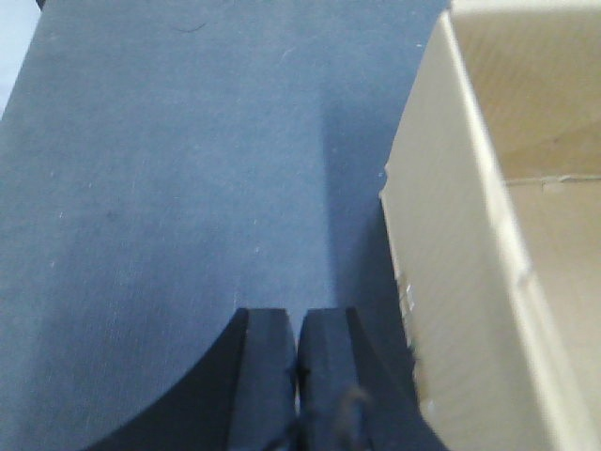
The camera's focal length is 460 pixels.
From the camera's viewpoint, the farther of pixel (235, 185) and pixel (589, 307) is pixel (235, 185).
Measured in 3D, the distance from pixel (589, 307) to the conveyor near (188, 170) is 37 centimetres.
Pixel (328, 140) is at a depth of 48 centimetres.
